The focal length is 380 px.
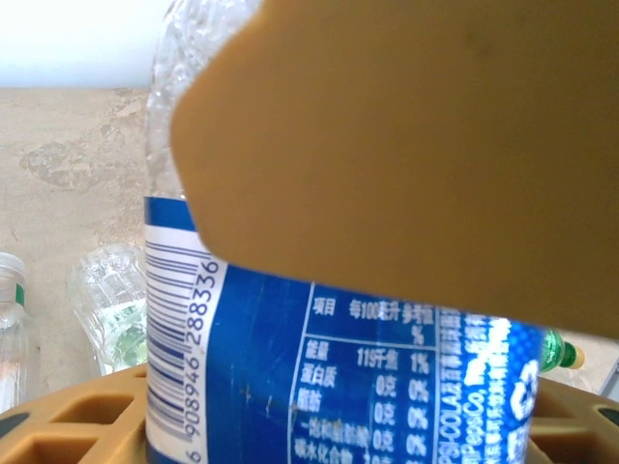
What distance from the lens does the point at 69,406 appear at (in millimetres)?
67

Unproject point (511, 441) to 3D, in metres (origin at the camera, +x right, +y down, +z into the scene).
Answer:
(0.026, 0.027, 0.047)

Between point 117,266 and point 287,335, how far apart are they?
0.828 feet

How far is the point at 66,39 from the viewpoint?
0.49 m

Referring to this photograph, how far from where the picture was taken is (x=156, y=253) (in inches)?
2.16

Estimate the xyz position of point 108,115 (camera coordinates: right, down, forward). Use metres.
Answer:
(-0.266, -0.154, 0.505)

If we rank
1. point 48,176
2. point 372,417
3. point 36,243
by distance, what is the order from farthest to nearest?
point 48,176 > point 36,243 > point 372,417

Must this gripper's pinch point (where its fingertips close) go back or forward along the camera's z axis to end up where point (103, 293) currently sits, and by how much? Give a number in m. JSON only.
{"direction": "forward", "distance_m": 0.177}

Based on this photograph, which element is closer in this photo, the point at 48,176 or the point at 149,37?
the point at 48,176

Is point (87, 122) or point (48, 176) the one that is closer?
point (48, 176)

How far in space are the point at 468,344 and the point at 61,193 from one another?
45.2 centimetres

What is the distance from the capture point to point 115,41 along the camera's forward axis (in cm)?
52.4

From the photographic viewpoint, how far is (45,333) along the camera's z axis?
304 mm

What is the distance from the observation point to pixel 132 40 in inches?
21.04

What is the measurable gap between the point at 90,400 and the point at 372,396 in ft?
0.18

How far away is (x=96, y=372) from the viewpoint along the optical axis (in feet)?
0.98

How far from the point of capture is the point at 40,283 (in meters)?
0.33

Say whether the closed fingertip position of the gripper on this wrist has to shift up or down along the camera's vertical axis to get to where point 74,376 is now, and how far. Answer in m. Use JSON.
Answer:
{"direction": "down", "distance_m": 0.081}

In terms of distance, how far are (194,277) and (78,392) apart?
0.137ft

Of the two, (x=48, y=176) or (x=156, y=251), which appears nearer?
(x=156, y=251)

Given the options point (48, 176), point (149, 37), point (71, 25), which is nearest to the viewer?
point (48, 176)

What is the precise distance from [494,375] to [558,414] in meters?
0.03

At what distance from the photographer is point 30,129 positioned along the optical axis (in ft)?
1.44

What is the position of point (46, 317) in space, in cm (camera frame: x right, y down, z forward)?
(-21.7, 7.4, 31.2)

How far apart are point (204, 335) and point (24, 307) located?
1.132ft

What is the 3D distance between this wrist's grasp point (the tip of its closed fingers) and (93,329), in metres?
0.25

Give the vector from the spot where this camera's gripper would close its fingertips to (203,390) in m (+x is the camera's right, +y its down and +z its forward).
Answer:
(-0.015, -0.013, -0.043)
